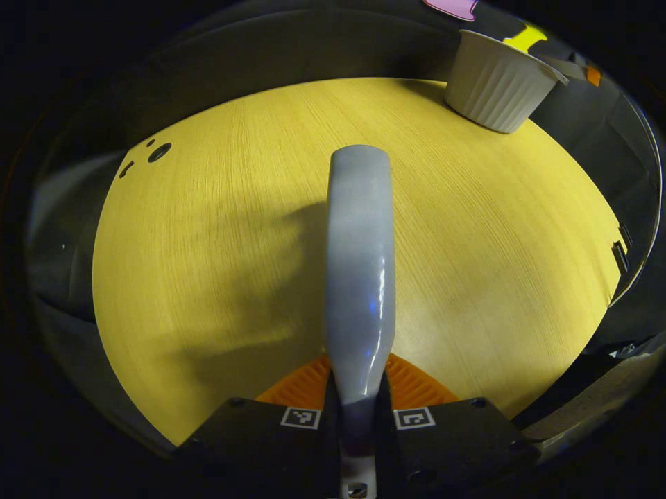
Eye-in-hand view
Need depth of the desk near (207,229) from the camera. It's about 186 mm away.
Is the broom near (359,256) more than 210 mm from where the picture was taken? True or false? False.
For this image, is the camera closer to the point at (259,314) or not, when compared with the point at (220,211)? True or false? True.
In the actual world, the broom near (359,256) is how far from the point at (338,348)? Around 49 mm, point to point.
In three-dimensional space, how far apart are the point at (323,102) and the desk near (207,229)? Somewhere around 248 mm.
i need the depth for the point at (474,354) 143 mm.
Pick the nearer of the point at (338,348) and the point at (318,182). The closer one is the point at (338,348).
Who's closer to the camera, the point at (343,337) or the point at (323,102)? the point at (343,337)
